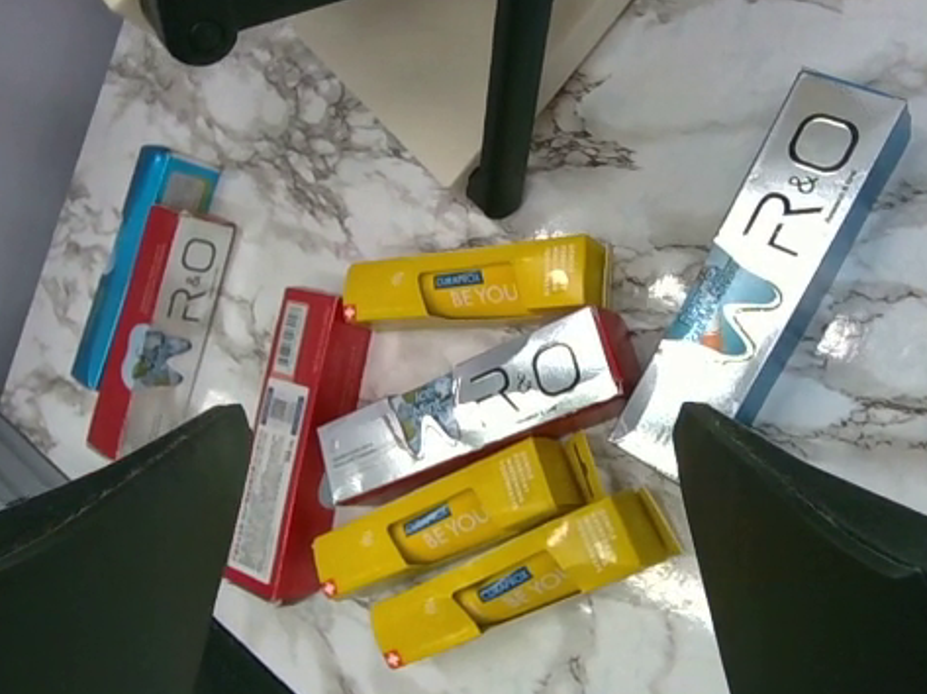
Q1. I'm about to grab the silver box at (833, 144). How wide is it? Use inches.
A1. Approx. 2.0in.

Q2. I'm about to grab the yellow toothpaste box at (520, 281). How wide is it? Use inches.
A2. Approx. 1.6in.

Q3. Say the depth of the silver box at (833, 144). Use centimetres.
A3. Approx. 32.1cm.

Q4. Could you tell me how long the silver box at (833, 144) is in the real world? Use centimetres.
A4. Approx. 18.2cm.

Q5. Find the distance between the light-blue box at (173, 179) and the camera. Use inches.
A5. Approx. 22.4in.

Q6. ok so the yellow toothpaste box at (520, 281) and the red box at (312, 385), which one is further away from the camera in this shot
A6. The red box.

